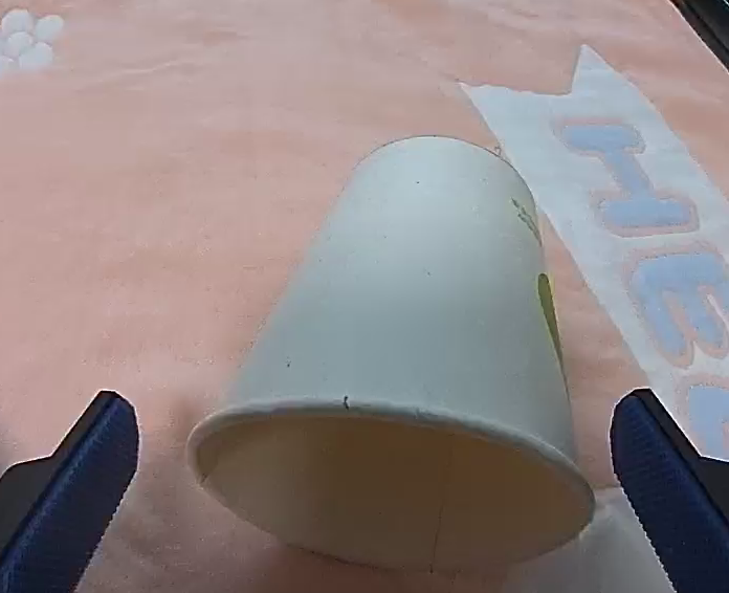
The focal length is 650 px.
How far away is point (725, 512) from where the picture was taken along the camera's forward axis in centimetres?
7.5

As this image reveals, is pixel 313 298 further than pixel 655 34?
No

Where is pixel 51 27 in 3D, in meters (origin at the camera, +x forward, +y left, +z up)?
(0.224, 0.128, 0.106)

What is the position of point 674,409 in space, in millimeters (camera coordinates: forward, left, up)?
(180, -94, -36)

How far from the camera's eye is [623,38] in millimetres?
292

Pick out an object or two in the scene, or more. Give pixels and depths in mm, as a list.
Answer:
- fleecy peach blanket [58,160]: 188 mm
- matt paper cup [414,349]: 101 mm

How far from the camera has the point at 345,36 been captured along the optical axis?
0.811 ft

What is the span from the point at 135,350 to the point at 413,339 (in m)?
0.089

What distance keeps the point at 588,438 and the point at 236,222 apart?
0.389 ft

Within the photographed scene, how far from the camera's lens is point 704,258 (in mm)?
218

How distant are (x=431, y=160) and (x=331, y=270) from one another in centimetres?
4.0

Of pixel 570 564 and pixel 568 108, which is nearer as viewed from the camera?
pixel 570 564

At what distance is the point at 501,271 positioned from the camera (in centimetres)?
12.0

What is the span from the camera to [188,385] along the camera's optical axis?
158 millimetres

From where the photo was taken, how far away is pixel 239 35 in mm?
237

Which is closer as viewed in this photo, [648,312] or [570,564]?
[570,564]

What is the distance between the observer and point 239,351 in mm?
166

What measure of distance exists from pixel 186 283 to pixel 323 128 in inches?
3.03
